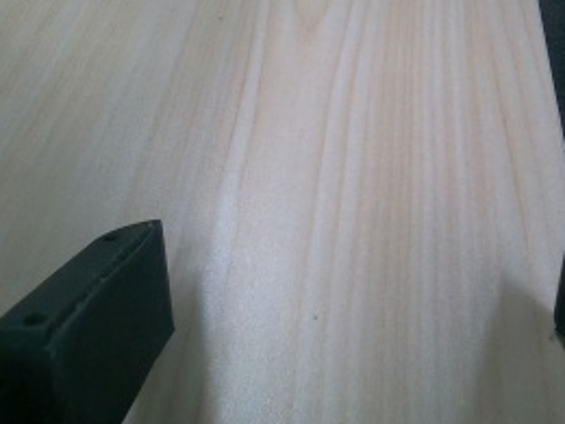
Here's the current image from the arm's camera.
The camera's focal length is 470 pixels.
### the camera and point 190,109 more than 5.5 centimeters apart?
yes

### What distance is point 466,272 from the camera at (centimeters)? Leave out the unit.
10.5

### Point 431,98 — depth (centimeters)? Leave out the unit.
12.9

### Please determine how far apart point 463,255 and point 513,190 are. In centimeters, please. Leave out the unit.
2.4

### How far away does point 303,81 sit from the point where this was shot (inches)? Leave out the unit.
5.3

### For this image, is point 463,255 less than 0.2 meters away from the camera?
yes

